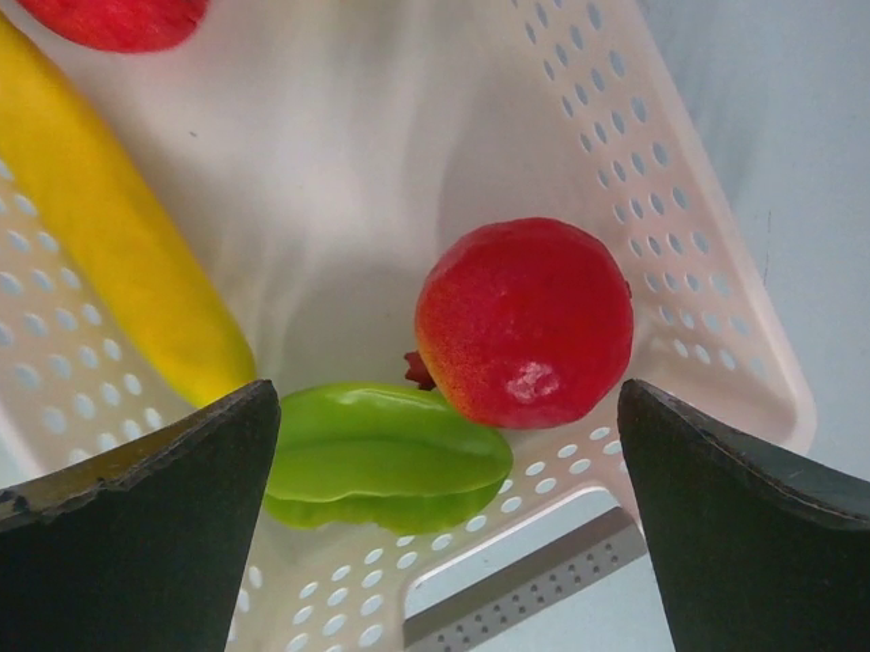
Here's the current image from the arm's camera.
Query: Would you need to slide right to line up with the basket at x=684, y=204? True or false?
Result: True
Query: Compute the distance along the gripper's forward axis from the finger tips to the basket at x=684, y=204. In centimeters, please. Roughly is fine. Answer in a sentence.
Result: Along the gripper's pointing direction, the basket at x=684, y=204 lies ahead of the fingertips by 6 cm.
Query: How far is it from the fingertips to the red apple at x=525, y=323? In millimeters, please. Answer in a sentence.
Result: The red apple at x=525, y=323 is located 39 mm from the end effector's fingertips.
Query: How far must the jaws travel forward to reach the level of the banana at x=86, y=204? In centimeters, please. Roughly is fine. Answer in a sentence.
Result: The banana at x=86, y=204 lies ahead of the gripper tips, along the gripper axis, by 8 cm.
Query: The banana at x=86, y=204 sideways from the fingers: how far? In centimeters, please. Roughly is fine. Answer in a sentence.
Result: The off-center distance of the banana at x=86, y=204 from the gripper centerline is 12 cm left.
